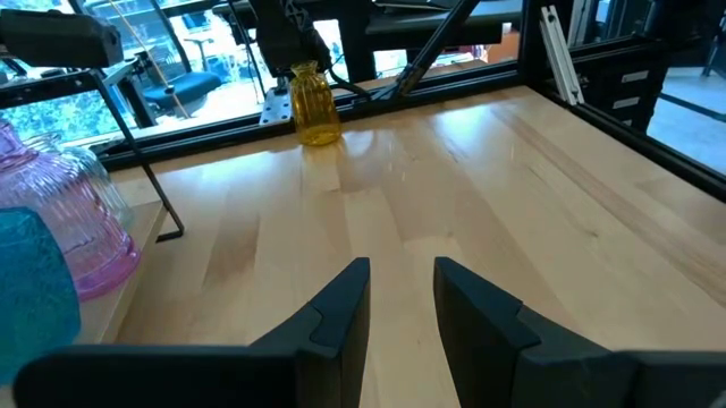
the yellow vase located at (314,104) distance to camera:
0.494 m
the surface at (210,374)-the surface at (273,71) closer to camera:
the surface at (210,374)
dist the surface at (634,41) to the yellow vase located at (314,104):
0.547 m
the surface at (226,90) camera range:
2.777 m
the surface at (275,56) camera distance:
0.501 m
nearer item, the surface at (634,41) vs the surface at (149,103):
the surface at (634,41)
the surface at (90,59) camera distance:
0.168 m
